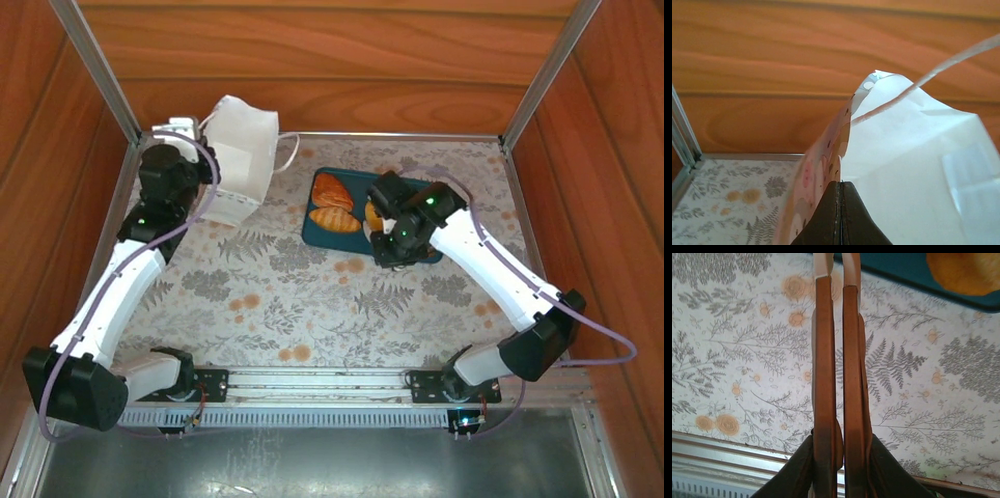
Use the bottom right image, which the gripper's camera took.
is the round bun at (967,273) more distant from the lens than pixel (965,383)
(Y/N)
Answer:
N.
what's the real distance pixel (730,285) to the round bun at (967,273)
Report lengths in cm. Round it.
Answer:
27 centimetres.
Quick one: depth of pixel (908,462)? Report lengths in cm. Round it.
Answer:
32 centimetres.
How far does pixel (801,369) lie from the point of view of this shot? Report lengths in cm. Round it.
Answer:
29 centimetres.
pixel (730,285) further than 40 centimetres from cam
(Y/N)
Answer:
N.
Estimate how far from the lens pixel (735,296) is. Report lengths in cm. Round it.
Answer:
26 centimetres.
